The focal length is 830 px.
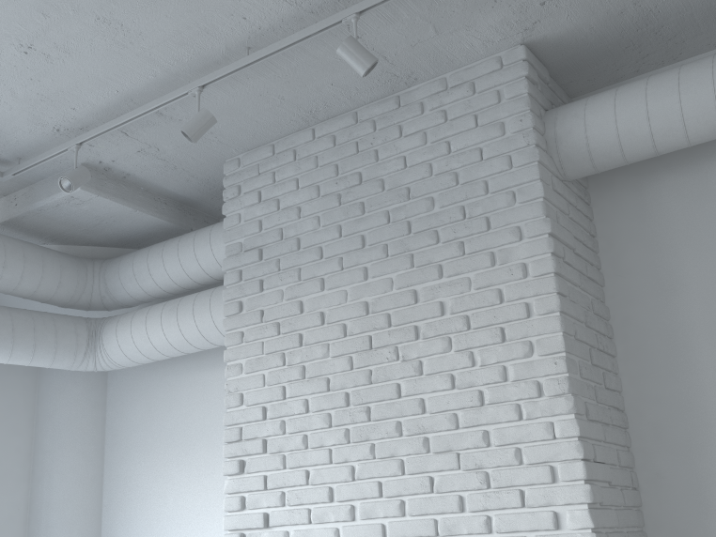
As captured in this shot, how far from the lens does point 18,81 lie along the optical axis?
3460 mm

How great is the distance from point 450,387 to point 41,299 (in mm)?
2555

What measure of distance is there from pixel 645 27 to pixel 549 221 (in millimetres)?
932

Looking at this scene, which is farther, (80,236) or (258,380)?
(80,236)

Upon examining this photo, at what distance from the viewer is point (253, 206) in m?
4.10

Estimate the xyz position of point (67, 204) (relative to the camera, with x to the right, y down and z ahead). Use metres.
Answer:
(-1.55, -0.34, 4.36)

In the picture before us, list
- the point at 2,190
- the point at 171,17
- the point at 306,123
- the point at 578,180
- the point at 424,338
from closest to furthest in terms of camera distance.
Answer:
the point at 171,17 < the point at 424,338 < the point at 578,180 < the point at 306,123 < the point at 2,190

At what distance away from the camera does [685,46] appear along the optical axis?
11.7 feet

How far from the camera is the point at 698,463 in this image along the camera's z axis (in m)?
3.26

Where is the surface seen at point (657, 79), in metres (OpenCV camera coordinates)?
(1.14, -0.72, 3.22)

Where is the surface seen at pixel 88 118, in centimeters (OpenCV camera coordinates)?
(-125, -70, 380)

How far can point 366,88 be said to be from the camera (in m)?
3.71

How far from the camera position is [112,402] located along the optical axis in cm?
521

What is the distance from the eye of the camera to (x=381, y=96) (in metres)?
3.78

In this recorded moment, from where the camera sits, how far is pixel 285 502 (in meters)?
3.58

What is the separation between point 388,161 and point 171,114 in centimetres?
103

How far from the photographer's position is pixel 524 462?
302cm

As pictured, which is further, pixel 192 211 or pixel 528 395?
pixel 192 211

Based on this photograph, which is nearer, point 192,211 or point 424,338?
point 424,338

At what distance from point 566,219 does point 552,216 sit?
0.14m

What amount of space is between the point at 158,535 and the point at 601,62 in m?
3.44

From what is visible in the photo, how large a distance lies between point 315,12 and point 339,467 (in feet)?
5.98

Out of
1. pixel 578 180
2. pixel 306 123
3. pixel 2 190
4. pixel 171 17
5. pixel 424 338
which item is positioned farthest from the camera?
pixel 2 190
